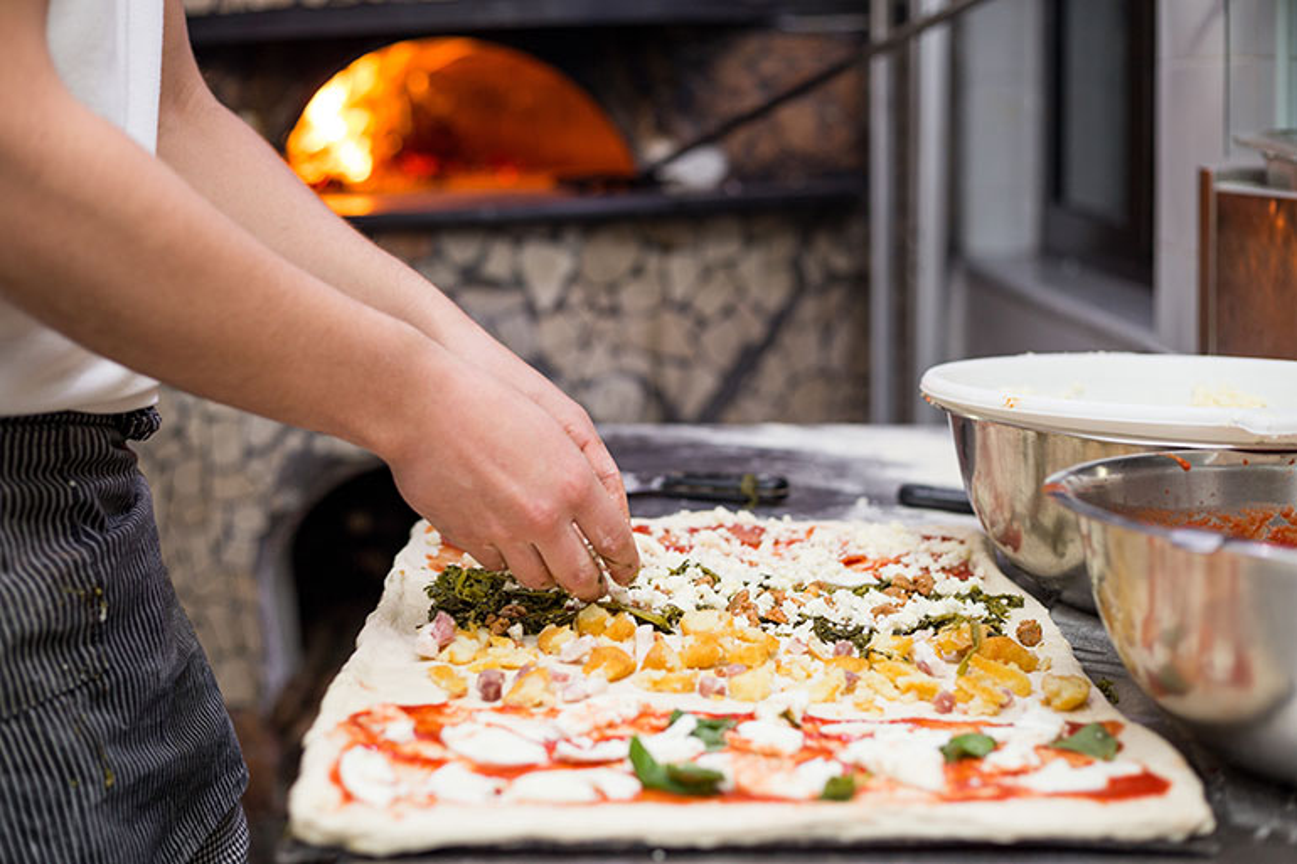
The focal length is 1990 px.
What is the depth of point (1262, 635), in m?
0.852
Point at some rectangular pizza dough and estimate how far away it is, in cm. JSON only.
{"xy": [721, 821], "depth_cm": 86.2}
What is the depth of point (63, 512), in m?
0.980
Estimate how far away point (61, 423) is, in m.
0.989
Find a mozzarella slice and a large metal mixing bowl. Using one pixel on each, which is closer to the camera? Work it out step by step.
Mozzarella slice: pixel (492, 745), depth ≈ 92.5 cm
Large metal mixing bowl: pixel (1023, 497), depth ≈ 112.1 cm
Depths: 92.5 < 112.1
Answer: mozzarella slice
